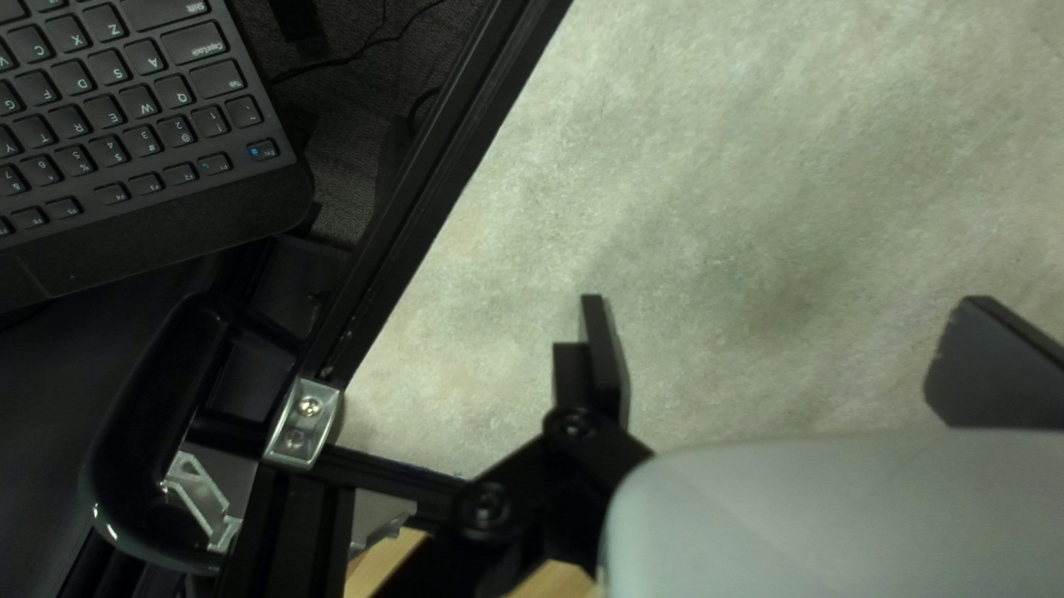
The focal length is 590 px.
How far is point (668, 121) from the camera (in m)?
0.205
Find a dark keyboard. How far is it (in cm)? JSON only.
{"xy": [138, 115], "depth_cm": 31.5}
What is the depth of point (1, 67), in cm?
29.4
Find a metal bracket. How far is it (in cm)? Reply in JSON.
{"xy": [312, 403], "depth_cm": 23.9}
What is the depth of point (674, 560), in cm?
6.8
